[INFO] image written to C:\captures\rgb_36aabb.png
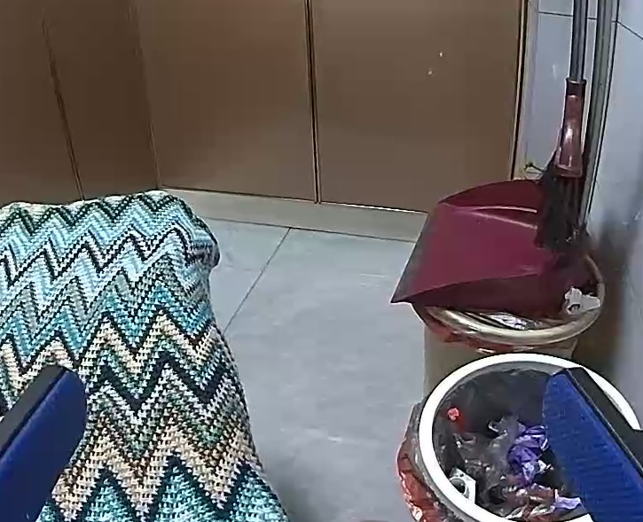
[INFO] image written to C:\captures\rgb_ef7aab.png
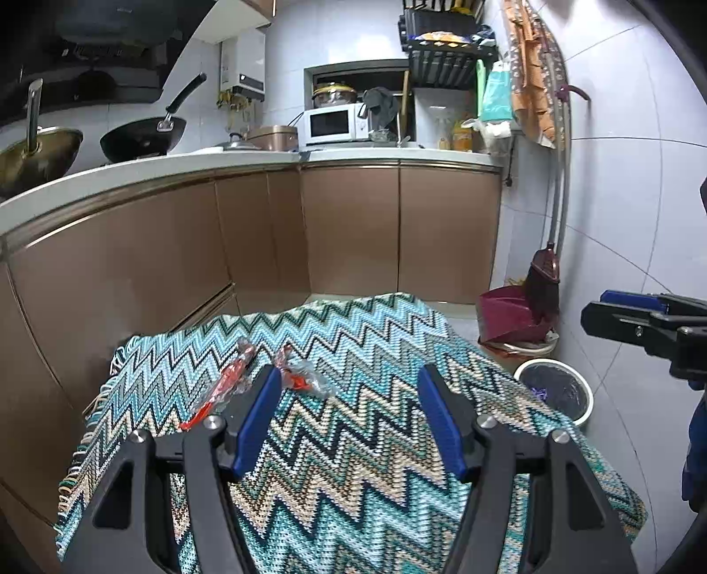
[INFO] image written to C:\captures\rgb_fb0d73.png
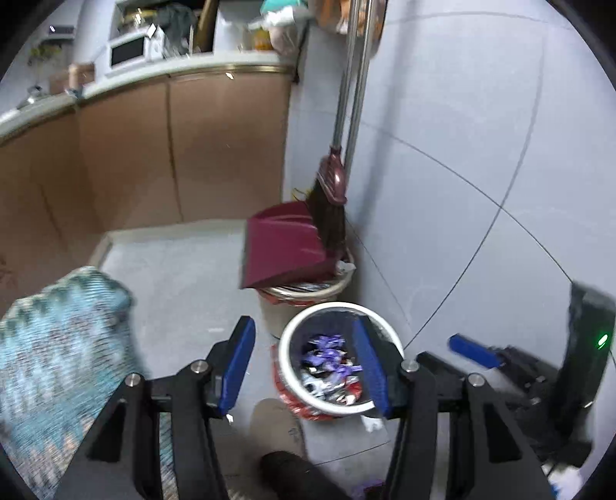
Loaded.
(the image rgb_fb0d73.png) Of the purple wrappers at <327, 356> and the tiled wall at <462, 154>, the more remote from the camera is the purple wrappers.
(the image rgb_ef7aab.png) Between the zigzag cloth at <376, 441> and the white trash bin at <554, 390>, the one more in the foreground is the zigzag cloth.
